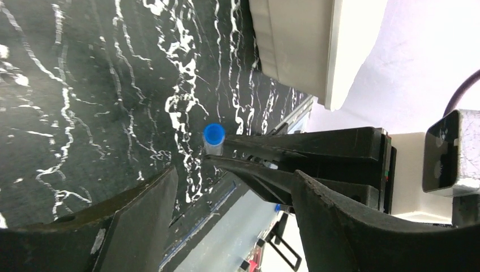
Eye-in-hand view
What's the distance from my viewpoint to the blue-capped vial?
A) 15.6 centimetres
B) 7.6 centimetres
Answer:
A
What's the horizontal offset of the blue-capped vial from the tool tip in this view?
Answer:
1.1 centimetres left
